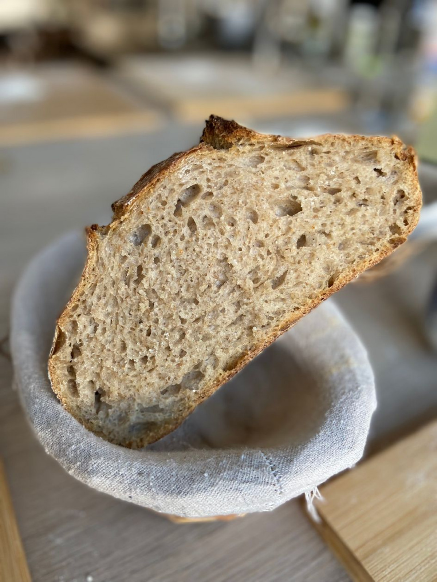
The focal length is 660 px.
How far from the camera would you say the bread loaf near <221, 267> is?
37.5 cm
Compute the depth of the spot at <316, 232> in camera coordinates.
37.3 cm
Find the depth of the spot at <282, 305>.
37.9 cm
